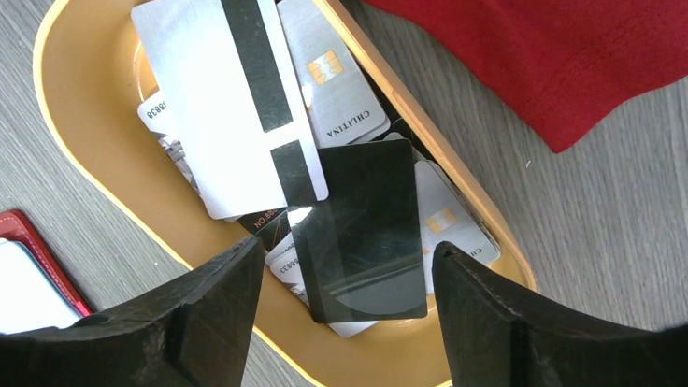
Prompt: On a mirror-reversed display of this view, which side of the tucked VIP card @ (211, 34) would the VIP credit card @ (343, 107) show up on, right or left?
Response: Left.

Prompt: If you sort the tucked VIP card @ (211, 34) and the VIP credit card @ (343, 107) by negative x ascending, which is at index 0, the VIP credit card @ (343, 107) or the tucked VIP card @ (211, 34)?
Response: The VIP credit card.

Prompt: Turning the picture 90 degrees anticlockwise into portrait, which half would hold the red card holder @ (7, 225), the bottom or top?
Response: Bottom.

